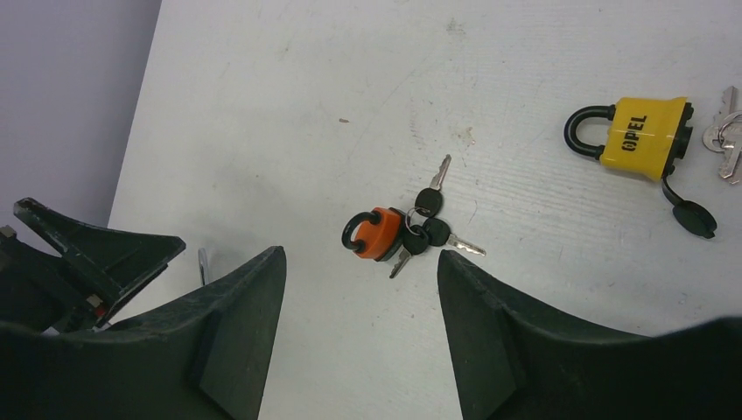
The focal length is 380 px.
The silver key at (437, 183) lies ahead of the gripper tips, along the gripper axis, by 5.5 inches.
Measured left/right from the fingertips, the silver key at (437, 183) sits 2.4 inches right.
